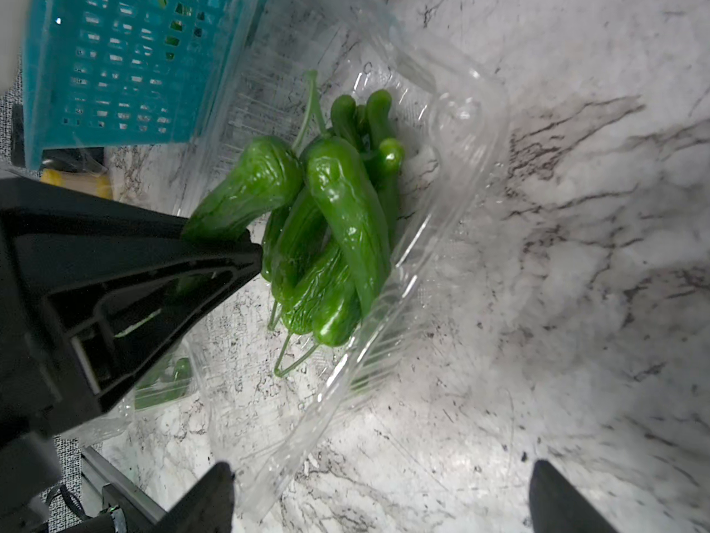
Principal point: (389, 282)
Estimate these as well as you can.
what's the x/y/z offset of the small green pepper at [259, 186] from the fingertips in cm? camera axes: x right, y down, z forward (-4.1, -7.7, 2.9)
